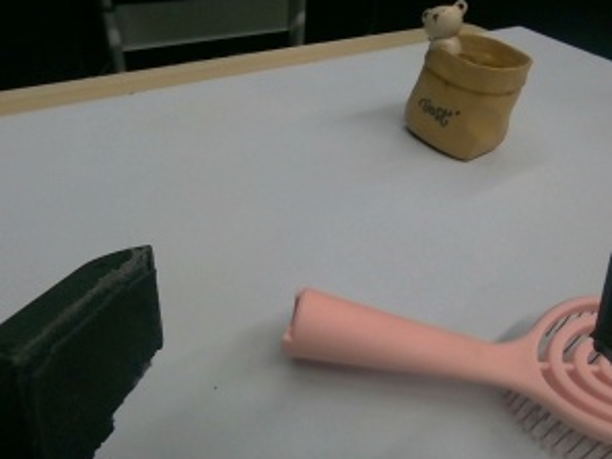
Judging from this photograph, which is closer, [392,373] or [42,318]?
[42,318]

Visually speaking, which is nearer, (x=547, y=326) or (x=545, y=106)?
(x=547, y=326)

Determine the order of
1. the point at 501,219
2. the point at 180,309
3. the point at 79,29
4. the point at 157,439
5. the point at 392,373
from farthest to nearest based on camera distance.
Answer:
1. the point at 79,29
2. the point at 501,219
3. the point at 180,309
4. the point at 392,373
5. the point at 157,439

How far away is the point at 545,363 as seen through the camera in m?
0.186

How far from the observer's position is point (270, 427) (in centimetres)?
18.4

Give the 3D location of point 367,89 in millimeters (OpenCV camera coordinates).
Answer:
(63, -142, 451)

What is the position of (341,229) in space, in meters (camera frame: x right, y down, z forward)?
(0.023, 0.000, 0.283)

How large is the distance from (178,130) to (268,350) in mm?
217

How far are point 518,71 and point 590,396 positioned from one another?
23.1 cm

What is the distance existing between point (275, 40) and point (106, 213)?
6.518 ft

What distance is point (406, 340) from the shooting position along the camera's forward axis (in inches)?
7.35

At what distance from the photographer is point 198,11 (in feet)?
5.644

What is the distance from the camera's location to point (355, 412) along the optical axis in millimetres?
191

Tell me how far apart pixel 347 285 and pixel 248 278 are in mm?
54

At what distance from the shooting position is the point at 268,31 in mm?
1944

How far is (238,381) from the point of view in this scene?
19.9cm

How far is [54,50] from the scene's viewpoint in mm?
1298

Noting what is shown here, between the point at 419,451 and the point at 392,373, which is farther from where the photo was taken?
the point at 392,373

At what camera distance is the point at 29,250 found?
250mm

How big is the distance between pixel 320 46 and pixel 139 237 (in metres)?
0.440

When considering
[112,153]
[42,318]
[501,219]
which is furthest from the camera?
[112,153]

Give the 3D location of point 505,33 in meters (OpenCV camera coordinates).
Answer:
(0.301, -0.295, 0.653)

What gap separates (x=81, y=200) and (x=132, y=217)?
0.037 metres
